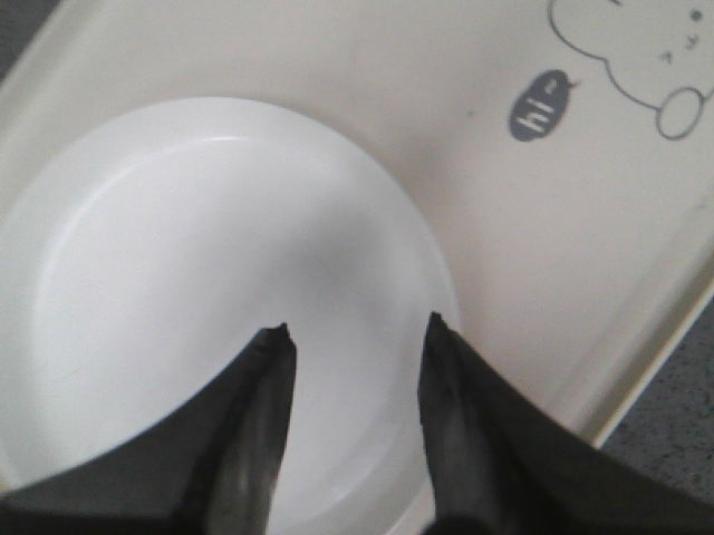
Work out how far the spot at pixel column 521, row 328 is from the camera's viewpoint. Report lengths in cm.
19.7 cm from the camera.
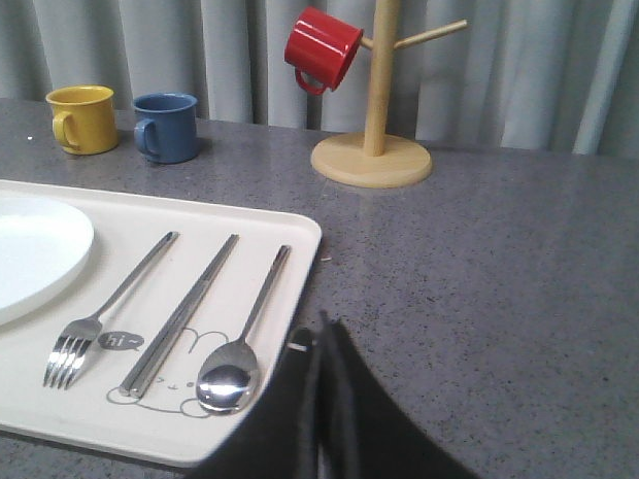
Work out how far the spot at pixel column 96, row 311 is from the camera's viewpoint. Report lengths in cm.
35.8 cm from the camera.
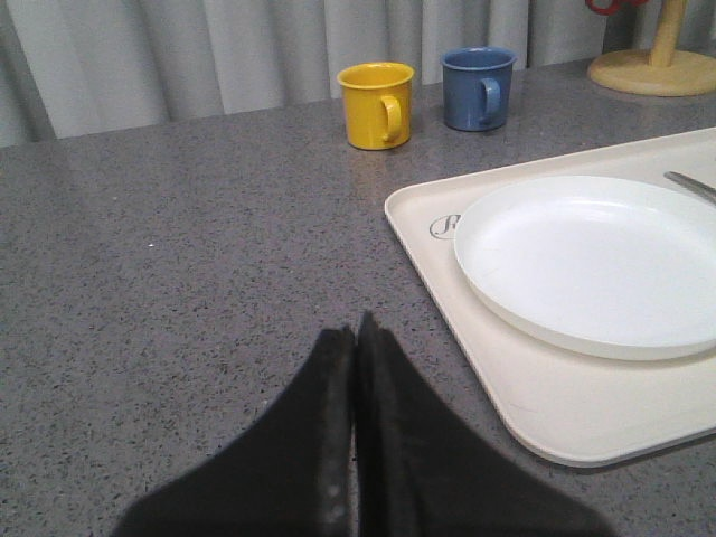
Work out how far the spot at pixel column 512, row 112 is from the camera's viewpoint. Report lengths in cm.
62.8 cm from the camera.
